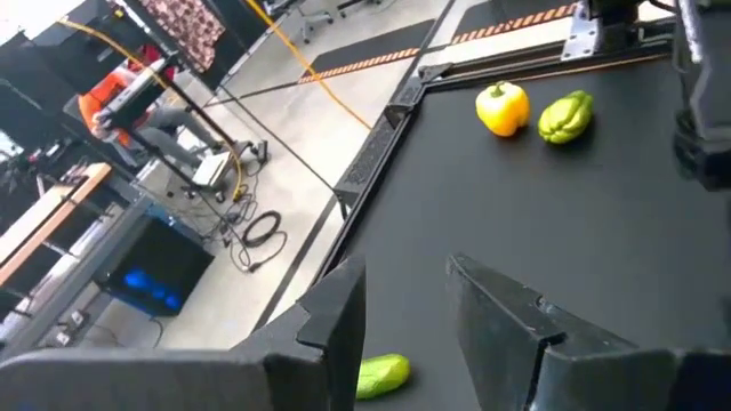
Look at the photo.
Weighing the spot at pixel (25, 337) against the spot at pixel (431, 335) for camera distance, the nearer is the spot at pixel (431, 335).
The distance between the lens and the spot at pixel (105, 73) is 247 centimetres.
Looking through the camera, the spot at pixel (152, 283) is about 226 centimetres away.
